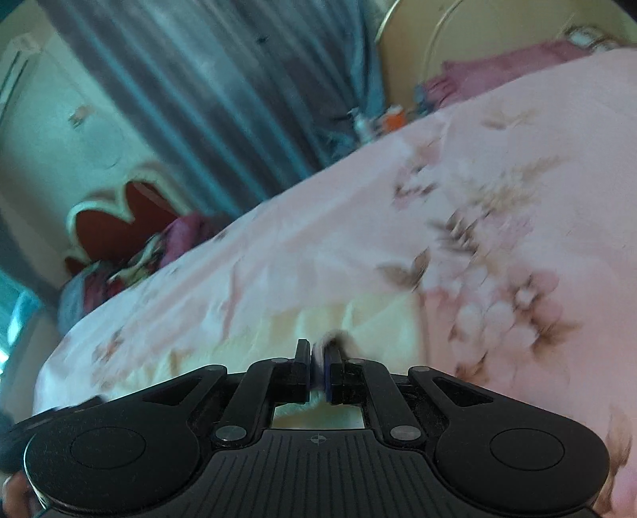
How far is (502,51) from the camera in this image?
946 millimetres

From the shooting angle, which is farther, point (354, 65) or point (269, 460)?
point (354, 65)

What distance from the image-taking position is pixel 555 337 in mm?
136

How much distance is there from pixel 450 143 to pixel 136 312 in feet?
1.809

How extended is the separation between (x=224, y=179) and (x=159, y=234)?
1.831 feet

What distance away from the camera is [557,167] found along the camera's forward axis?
19.4 centimetres

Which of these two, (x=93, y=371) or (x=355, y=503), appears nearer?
(x=355, y=503)

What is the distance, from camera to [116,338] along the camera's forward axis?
0.444 meters

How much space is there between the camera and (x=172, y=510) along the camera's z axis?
0.107ft

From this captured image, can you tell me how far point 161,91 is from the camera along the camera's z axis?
107.2cm

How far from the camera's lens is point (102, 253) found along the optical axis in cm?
172.3

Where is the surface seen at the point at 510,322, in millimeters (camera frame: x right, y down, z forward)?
(123, 31, 160)

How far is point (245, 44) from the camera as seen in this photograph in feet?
3.187

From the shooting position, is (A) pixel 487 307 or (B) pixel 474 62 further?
(B) pixel 474 62

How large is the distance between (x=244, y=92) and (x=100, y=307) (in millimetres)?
1076

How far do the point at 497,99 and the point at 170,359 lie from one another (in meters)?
0.549

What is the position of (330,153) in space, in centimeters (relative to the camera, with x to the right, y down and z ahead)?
(5.0, -58.8, 135.7)

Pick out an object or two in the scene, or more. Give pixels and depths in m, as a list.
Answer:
- bedsheet (498, 179): 0.231 m
- red heart-shaped headboard (131, 215): 1.561 m
